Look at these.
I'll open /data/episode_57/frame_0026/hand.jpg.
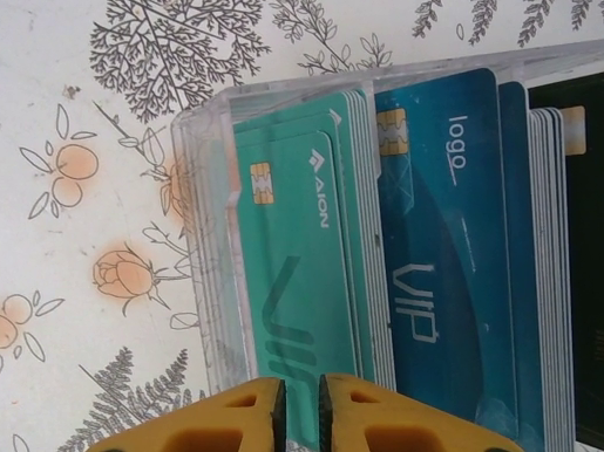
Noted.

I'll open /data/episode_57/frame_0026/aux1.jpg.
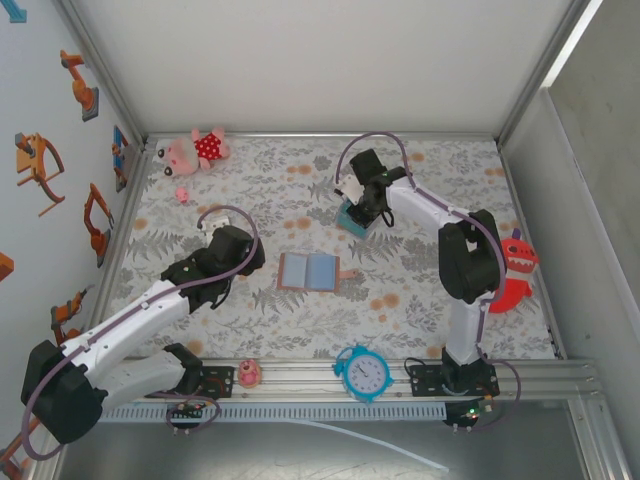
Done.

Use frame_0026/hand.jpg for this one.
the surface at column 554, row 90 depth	0.11 m
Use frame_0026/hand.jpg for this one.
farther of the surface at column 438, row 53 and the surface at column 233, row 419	the surface at column 438, row 53
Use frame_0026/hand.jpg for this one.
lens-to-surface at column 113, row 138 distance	0.15 m
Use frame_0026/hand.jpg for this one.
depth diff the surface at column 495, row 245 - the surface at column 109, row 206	-0.05 m
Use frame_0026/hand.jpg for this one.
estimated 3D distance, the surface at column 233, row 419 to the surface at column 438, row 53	0.14 m
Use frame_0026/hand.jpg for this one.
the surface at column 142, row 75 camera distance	0.15 m
